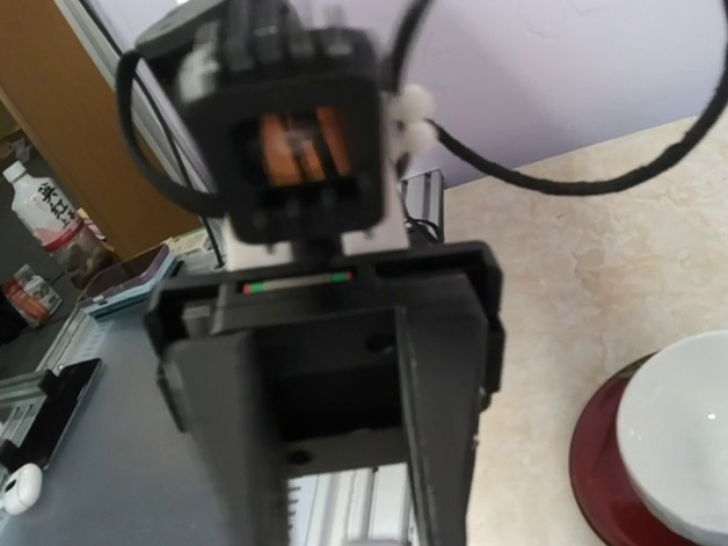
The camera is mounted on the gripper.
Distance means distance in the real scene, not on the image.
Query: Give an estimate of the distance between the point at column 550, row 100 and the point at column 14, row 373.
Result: 9.3 feet
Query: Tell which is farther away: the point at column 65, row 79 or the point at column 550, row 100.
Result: the point at column 65, row 79
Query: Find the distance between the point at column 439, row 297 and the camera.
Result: 0.5 feet
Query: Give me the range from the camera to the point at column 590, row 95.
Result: 2.0 feet
